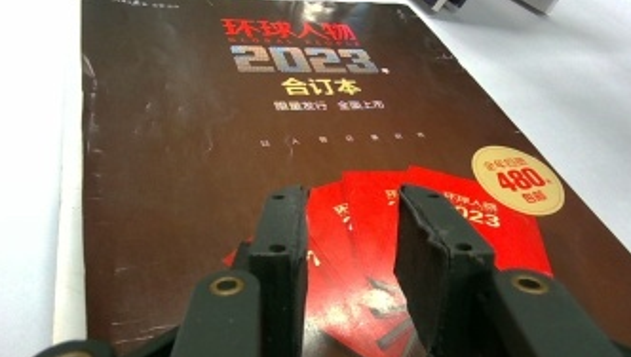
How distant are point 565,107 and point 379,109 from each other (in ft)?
0.46

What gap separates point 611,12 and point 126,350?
52.9 cm

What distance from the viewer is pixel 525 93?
261 mm

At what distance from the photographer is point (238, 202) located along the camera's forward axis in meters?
0.15

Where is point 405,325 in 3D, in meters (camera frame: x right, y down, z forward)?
(0.029, 0.047, 0.129)

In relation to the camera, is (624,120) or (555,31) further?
(555,31)

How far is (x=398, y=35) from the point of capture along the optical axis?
10.66 inches

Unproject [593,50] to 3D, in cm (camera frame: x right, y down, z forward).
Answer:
(23.3, -10.7, 34.4)

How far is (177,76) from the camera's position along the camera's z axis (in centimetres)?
18.8

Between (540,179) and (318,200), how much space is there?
117 mm

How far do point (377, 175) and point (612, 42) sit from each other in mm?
332

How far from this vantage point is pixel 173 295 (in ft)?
0.39

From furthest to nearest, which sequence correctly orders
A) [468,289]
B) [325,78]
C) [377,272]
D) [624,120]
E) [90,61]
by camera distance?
[624,120] > [325,78] > [90,61] > [377,272] > [468,289]

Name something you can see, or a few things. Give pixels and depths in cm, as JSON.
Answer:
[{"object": "dark magazine", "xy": [297, 143], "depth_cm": 17.7}, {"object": "round cream sticker", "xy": [517, 179], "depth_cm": 19.5}]

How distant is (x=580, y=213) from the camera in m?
0.19

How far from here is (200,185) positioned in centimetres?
15.0

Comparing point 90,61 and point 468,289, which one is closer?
point 468,289

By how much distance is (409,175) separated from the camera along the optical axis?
0.587ft
